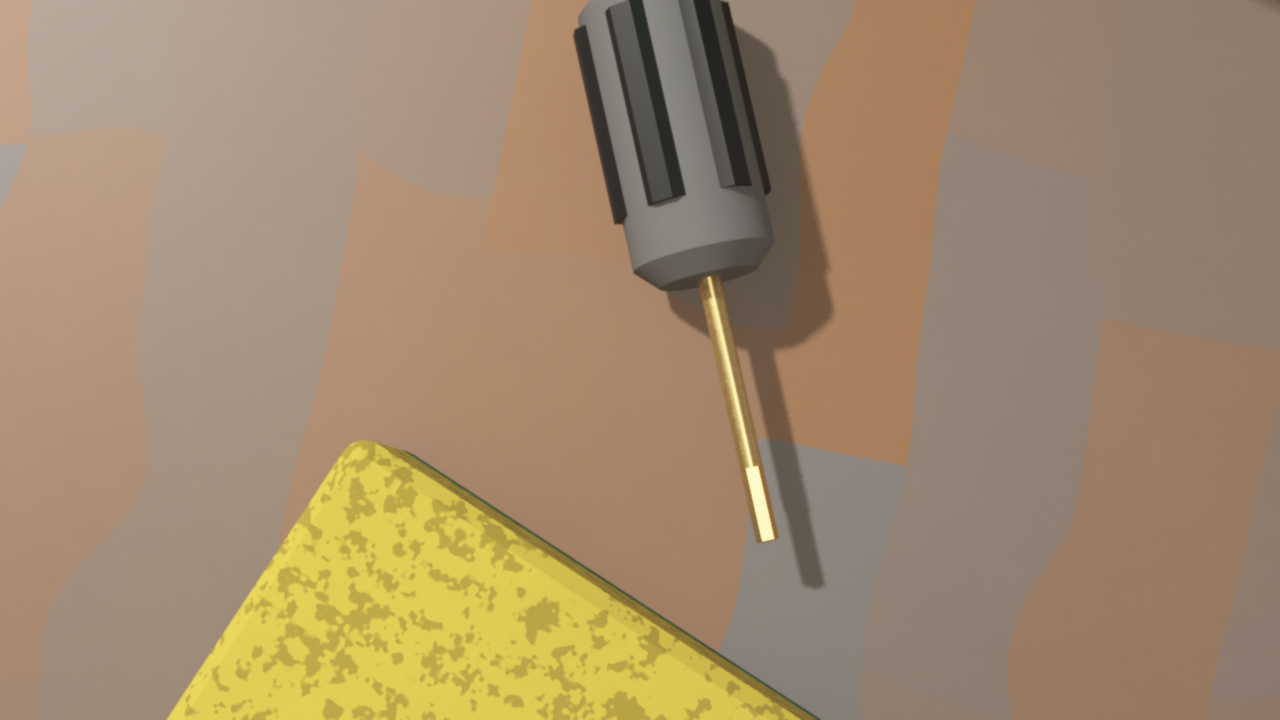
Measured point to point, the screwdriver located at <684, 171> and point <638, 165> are 7mm apart.
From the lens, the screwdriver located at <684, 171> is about 221mm away.
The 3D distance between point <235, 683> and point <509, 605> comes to 34mm.
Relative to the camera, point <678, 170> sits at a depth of 221mm.
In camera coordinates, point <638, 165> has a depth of 223mm.
